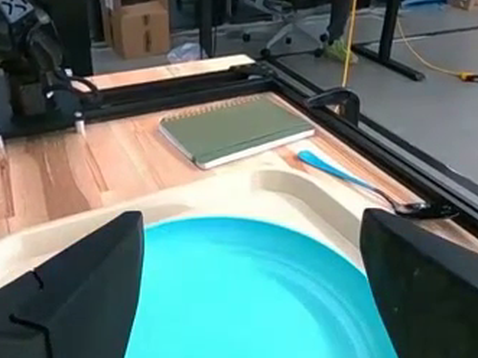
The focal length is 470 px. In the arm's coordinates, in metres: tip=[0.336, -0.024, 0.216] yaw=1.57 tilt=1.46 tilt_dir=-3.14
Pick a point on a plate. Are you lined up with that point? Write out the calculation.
Plate: pixel (257, 332)
Where the gripper would land if lowered straight down: below the image
Error right in the image ≈ 0.018 m
Error up in the image ≈ 0.169 m
Image right, in the arm's axes = (cos(yaw), sin(yaw)) = (cos(1.57), sin(1.57)) = (0.001, 1.000)
Image up, in the arm's axes = (-sin(yaw), cos(yaw)) = (-1.000, 0.001)
Move = error right × image right + error up × image up = 0.018 × (0.001, 1.000) + 0.169 × (-1.000, 0.001) = (-0.169, 0.018) m
Goal = tip + move = (0.336, -0.024) + (-0.169, 0.018) = (0.167, -0.006) m
Length of the move = √((-0.169)² + 0.018²) = 0.170 m
Lined up (within 0.02 m)? 0.170 ≥ 0.02, so no
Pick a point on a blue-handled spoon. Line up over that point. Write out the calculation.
Blue-handled spoon: pixel (431, 211)
Where the gripper would land if lowered straight down: below the image
Error right in the image ≈ 0.209 m
Error up in the image ≈ 0.318 m
Image right, in the arm's axes = (cos(yaw), sin(yaw)) = (cos(1.57), sin(1.57)) = (0.001, 1.000)
Image up, in the arm's axes = (-sin(yaw), cos(yaw)) = (-1.000, 0.001)
Move = error right × image right + error up × image up = 0.209 × (0.001, 1.000) + 0.318 × (-1.000, 0.001) = (-0.318, 0.209) m
Goal = tip + move = (0.336, -0.024) + (-0.318, 0.209) = (0.018, 0.185) m
Length of the move = √((-0.318)² + 0.209²) = 0.381 m
Already lined up (within 0.02 m)? 0.381 ≥ 0.02, so no
